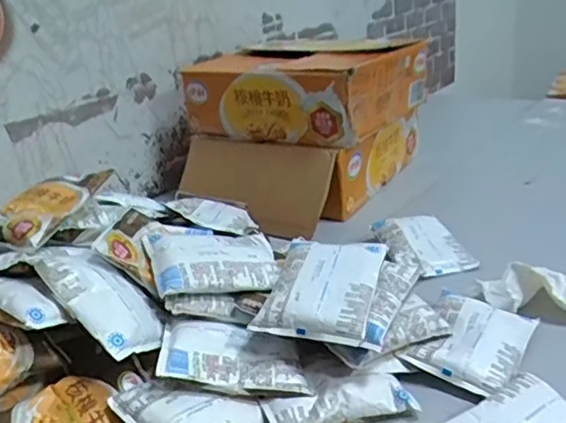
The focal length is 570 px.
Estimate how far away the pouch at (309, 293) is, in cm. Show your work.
Edges: (248, 324), (367, 323)
True size ≈ 10.7 cm
Size in the image = √((367 − 248)² + (324 − 323)²) = 119 px
Distance from the camera = focal length × true size / size in the image = 570 × 10.7 / 119 = 51.3 cm
